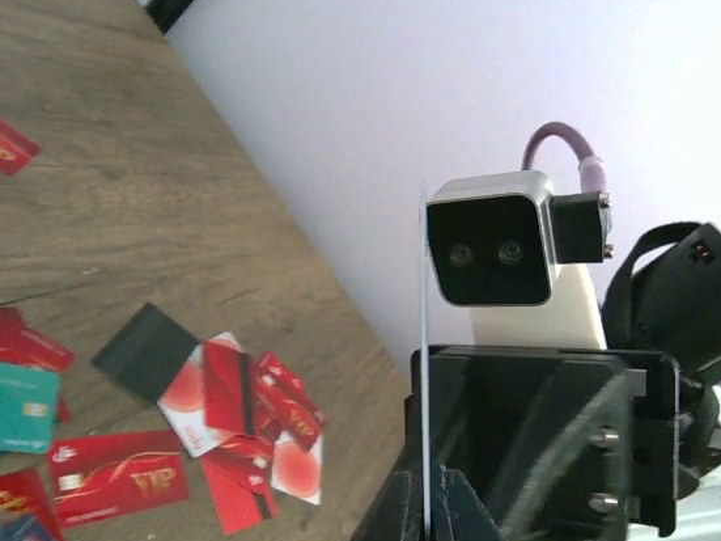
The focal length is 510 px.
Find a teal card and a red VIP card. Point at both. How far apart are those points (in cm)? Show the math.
Teal card: at (28, 388), depth: about 31.0 cm
Red VIP card: at (121, 473), depth: about 33.1 cm
Offset across the image: about 7.4 cm
Depth offset = 33.1 - 31.0 = 2.1 cm
Distance = sqrt(offset across the image^2 + depth offset^2) = sqrt(7.4^2 + 2.1^2) = 7.7 cm
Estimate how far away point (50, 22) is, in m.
0.518
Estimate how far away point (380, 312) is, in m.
0.764
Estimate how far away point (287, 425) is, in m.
0.478
